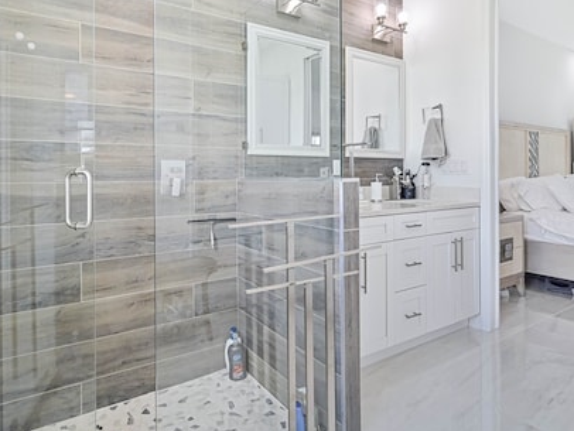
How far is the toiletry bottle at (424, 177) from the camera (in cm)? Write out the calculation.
Endpoints: (425, 161), (425, 199)
Real size ≈ 29.7 cm
Size in the image = 199 - 161 = 38 px
Focal length ≈ 360 px
Depth = focal length · real size / size in the image = 360 · 29.7 / 38 = 281.4 cm
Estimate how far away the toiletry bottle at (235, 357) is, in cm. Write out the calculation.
Endpoints: (233, 326), (236, 380)
Real size ≈ 21.7 cm
Size in the image = √((236 - 233)² + (380 - 326)²) = 54 px
Depth = focal length · real size / size in the image = 360 · 21.7 / 54 = 144.7 cm
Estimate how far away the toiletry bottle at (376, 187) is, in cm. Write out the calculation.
Endpoints: (378, 173), (377, 202)
Real size ≈ 20.8 cm
Size in the image = √((378 - 377)² + (202 - 173)²) = 29 px
Depth = focal length · real size / size in the image = 360 · 20.8 / 29 = 258.2 cm
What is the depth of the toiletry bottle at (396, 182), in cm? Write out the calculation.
Endpoints: (398, 166), (395, 199)
Real size ≈ 26.0 cm
Size in the image = √((398 - 395)² + (199 - 166)²) = 33 px
Depth = focal length · real size / size in the image = 360 · 26.0 / 33 = 283.6 cm
